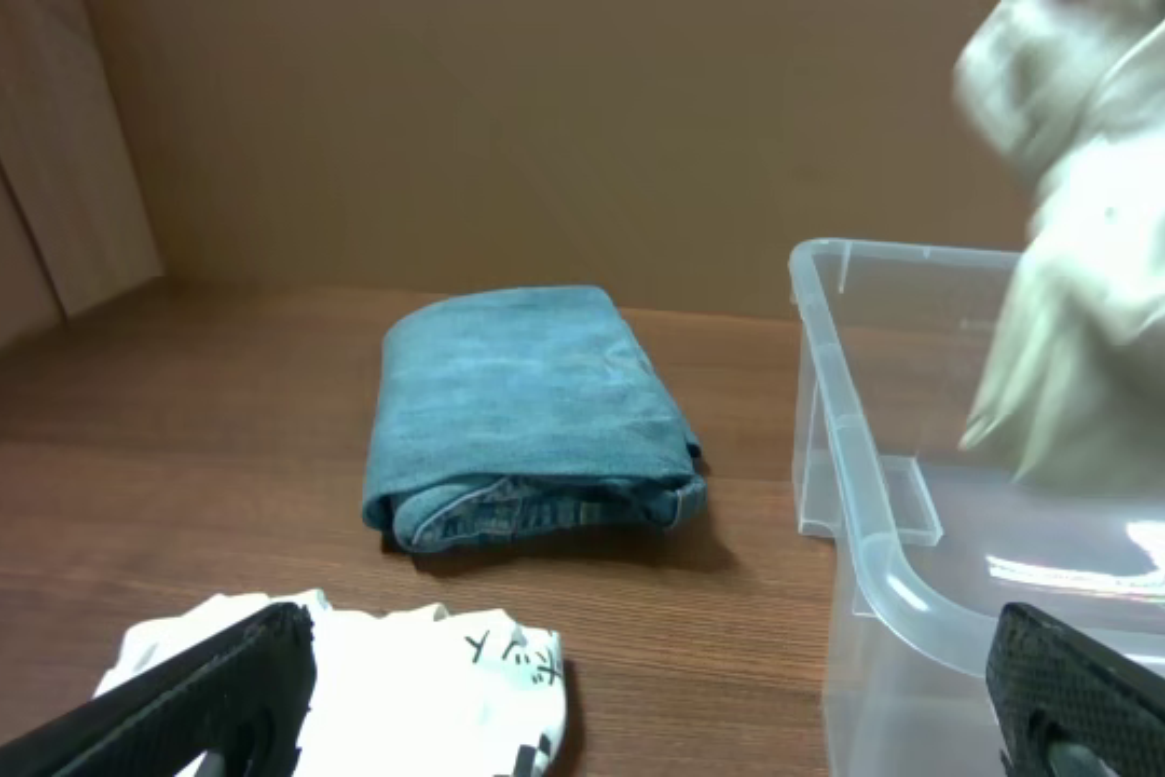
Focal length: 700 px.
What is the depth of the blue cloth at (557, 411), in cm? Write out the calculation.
Actual size: about 16.4 cm
Edges: (374, 430), (672, 400)
Apparent size = sqrt((672 - 374)^2 + (430 - 400)^2) = 300 px
Depth = focal length * actual size / apparent size = 700 * 16.4 / 300 = 38.3 cm
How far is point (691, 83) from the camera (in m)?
0.528
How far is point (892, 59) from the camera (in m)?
0.505
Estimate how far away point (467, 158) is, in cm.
57.4
